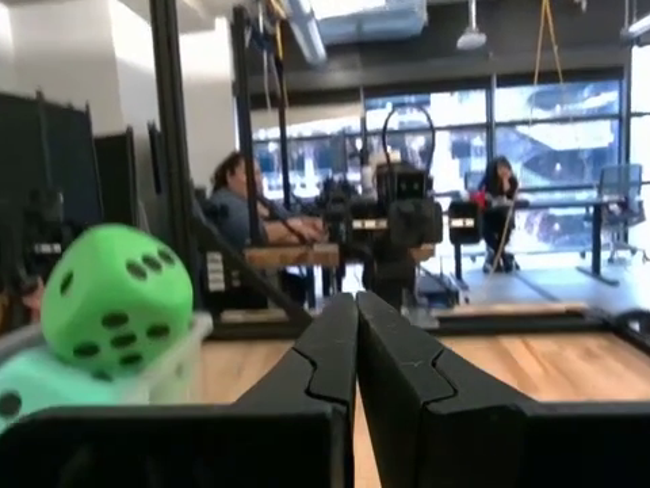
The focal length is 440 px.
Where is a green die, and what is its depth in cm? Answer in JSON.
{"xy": [119, 289], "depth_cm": 28.5}
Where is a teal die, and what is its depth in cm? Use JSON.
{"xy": [34, 384], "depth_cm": 27.3}
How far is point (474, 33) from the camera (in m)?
3.934
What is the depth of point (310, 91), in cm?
485.2
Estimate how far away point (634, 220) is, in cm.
450.7
